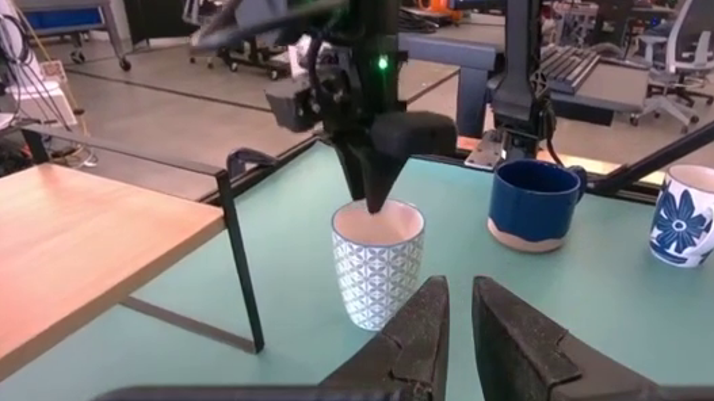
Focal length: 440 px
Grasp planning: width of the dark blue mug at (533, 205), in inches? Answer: That'd be about 3.9 inches.
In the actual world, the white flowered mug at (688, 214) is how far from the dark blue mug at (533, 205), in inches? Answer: Close to 7.0 inches.
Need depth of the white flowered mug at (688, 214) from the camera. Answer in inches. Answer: It's about 19.8 inches away.
